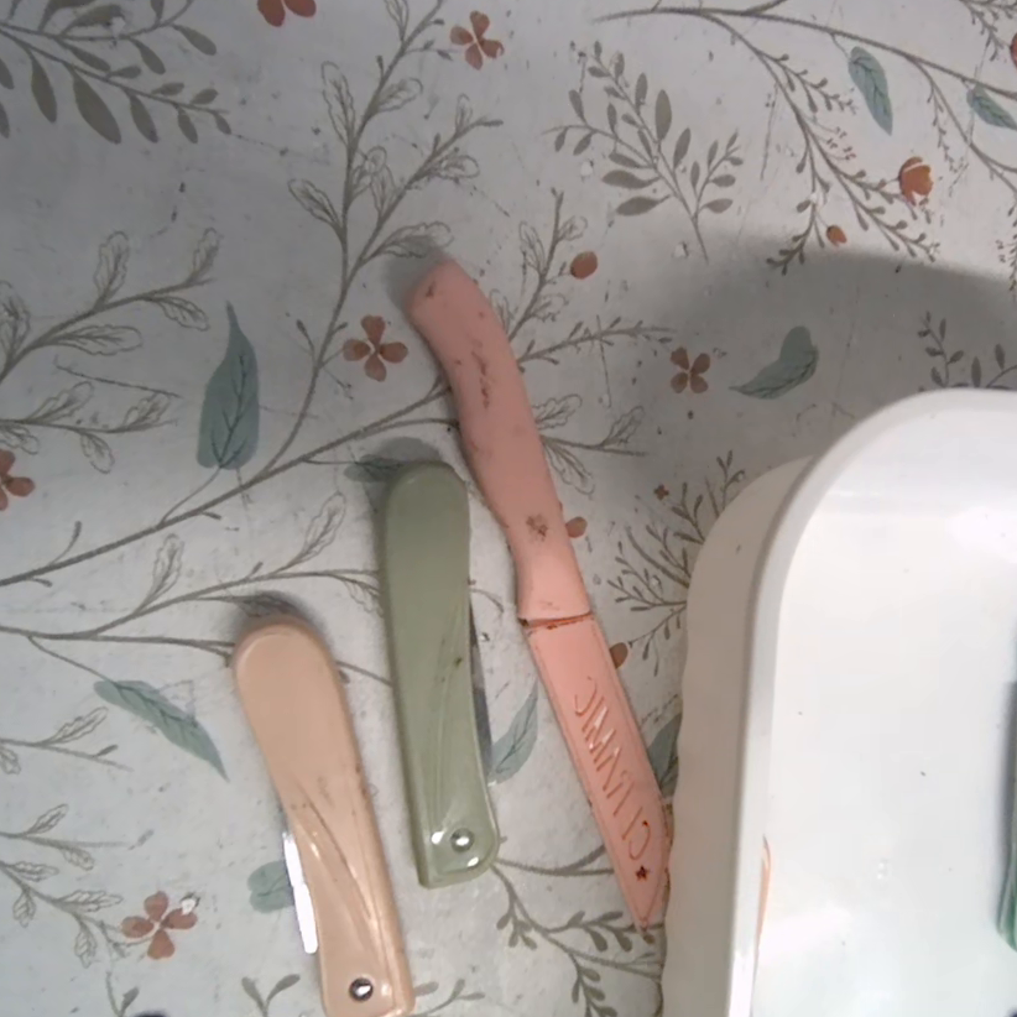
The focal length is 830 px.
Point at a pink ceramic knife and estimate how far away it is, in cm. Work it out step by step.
Position in the image: (454, 319)
Opposite edges: (435, 265), (665, 891)
Size in pixels = √((665 − 435)² + (891 − 265)²) = 667 px
Real size ≈ 16.6 cm
Distance from the camera = focal length × real size / size in pixels = 830 × 16.6 / 667 = 20.7 cm
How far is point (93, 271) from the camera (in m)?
0.188
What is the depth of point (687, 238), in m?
0.226
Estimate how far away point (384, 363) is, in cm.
20.7
